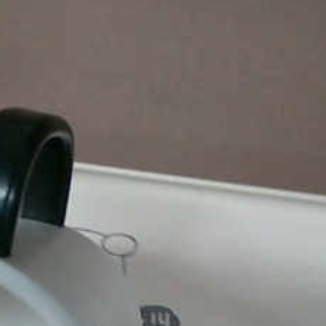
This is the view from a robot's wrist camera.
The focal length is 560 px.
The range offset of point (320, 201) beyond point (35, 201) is 125 millimetres.
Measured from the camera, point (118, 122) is 303 millimetres away.
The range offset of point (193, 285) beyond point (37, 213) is 130 millimetres.
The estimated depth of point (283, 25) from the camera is 295 millimetres.
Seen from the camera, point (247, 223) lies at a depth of 294 millimetres.
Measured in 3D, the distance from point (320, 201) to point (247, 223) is 40 millimetres.
